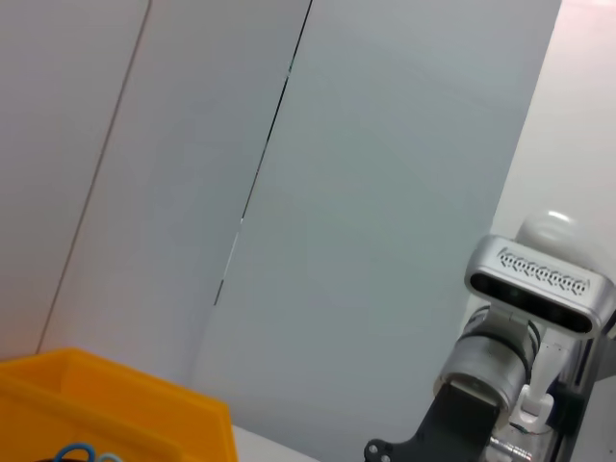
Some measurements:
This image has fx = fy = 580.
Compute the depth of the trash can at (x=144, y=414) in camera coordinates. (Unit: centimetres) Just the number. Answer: 60.6
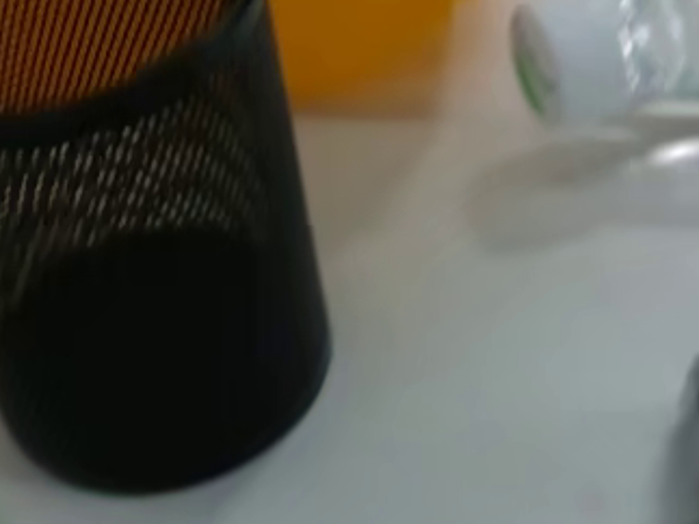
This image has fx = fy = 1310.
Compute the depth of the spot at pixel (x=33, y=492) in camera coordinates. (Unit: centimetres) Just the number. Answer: 28.5
